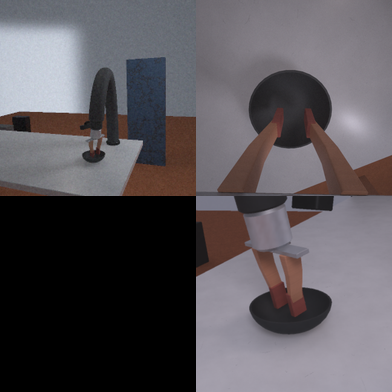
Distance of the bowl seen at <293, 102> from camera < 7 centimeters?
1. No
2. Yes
1. No

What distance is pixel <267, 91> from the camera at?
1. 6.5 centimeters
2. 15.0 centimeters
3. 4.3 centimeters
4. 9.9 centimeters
2. 15.0 centimeters

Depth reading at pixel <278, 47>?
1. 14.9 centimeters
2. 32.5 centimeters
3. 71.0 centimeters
1. 14.9 centimeters

